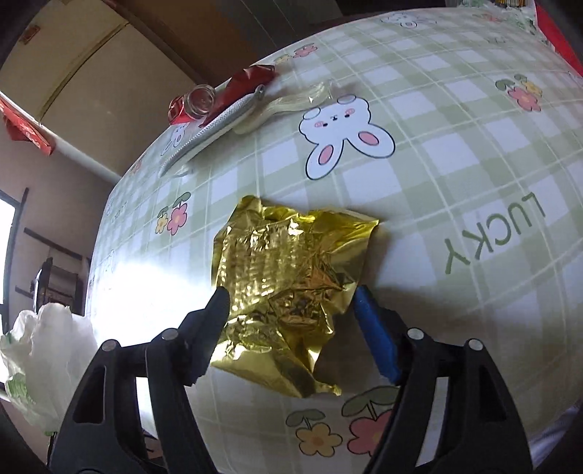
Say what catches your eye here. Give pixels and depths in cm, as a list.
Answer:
- gold wrapper [288,270]: 12.2 cm

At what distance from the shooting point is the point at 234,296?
13.1 centimetres

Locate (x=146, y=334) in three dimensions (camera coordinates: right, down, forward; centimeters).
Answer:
(-17.4, 12.1, 20.7)

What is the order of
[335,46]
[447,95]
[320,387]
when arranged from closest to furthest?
[320,387]
[447,95]
[335,46]

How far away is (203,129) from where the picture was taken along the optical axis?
220 millimetres

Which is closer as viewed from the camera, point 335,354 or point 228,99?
point 335,354

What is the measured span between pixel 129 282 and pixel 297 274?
0.291 meters

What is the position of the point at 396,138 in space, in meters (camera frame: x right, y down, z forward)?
(0.080, -0.072, 0.147)

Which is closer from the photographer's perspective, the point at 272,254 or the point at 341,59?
the point at 272,254

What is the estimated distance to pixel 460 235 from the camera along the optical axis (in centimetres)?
10.5

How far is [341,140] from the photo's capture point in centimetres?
17.0

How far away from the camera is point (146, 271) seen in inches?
9.68

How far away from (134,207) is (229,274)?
13.51 inches

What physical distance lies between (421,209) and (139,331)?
1.057 feet

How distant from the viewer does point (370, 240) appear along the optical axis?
13.2cm

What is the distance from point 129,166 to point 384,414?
824 mm

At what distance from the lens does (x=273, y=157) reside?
0.652 feet

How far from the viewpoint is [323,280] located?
0.118 metres
